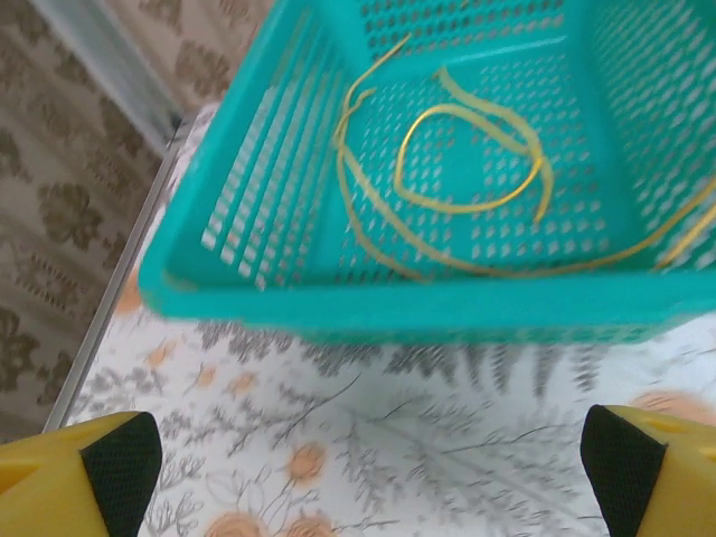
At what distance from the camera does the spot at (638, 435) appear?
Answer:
Around 0.08 metres
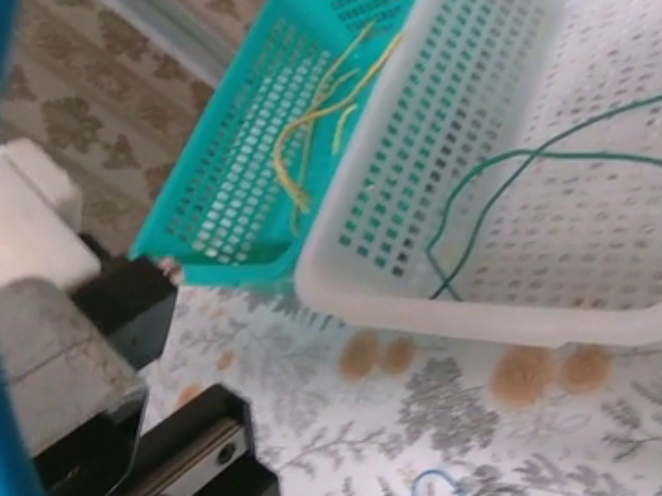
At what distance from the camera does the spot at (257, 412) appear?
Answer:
Around 0.58 metres
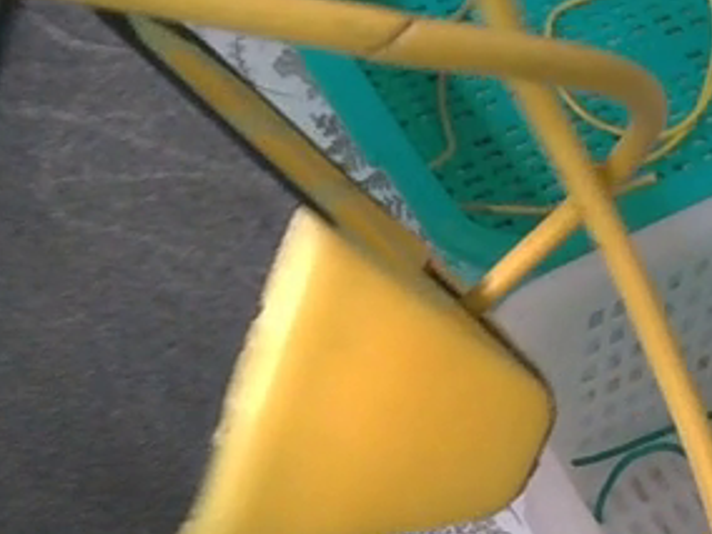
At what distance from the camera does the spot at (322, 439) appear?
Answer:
Around 0.09 metres
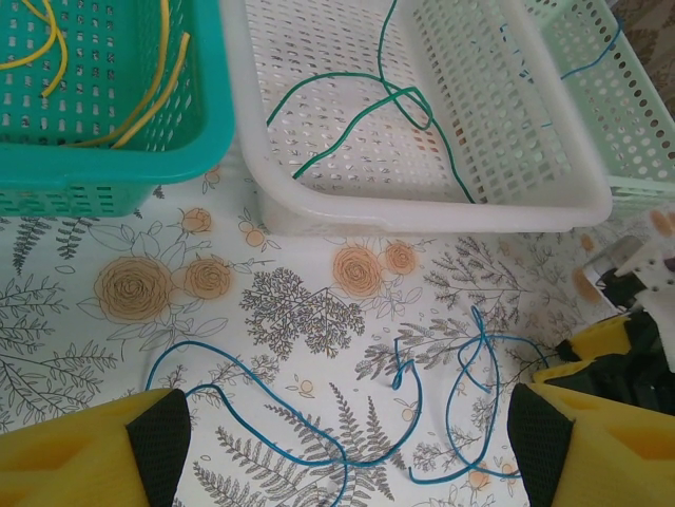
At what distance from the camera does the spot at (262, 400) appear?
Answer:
Around 0.24 metres
